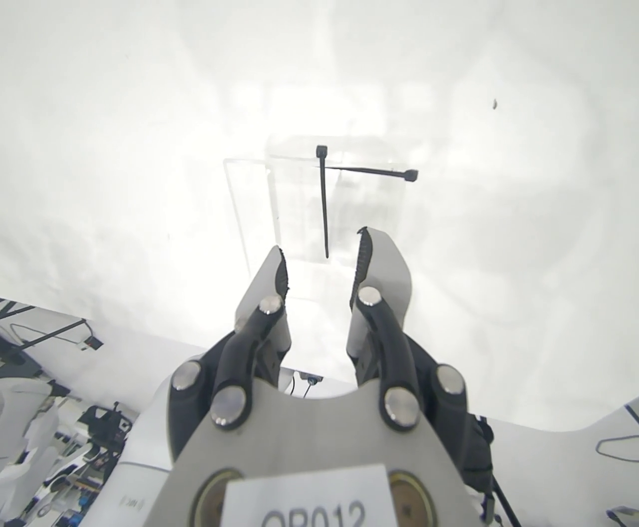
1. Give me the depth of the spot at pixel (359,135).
0.135 metres
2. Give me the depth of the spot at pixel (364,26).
0.110 metres
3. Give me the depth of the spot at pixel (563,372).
0.195 metres
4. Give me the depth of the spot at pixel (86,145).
0.177 metres
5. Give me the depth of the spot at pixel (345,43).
0.115 metres
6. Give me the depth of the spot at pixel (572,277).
0.152 metres
